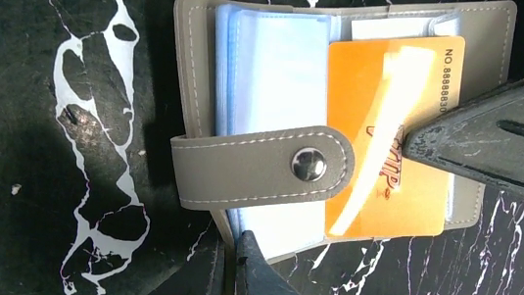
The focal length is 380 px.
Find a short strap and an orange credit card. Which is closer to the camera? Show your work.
Short strap: at (225, 172), depth ≈ 11.0 cm
Orange credit card: at (388, 85), depth ≈ 15.6 cm
Depths: 11.0 < 15.6
Closer: short strap
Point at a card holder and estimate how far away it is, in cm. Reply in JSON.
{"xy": [486, 24], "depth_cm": 16.1}
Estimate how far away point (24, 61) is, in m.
0.105
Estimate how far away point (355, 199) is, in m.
0.169
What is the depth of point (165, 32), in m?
0.124
